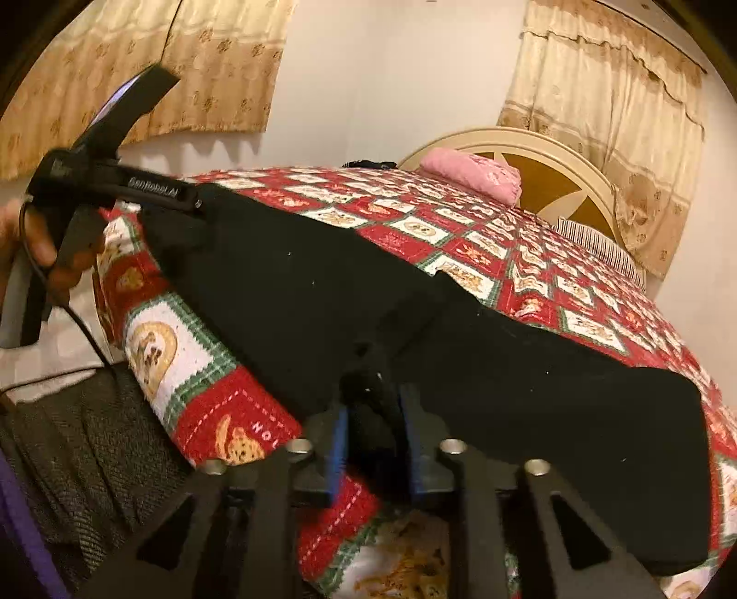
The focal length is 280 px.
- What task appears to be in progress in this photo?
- A dark garment or cloth appears to be being handled with grippers on a bed, possibly in order to fold it.
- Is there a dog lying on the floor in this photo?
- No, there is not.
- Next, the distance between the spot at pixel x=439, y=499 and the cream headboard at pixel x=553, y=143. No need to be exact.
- About 193 centimetres
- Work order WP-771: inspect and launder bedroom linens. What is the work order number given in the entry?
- The work order number is WP-771.
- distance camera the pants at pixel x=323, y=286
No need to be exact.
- About 18 centimetres
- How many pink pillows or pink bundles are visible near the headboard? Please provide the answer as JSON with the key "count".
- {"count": 1}
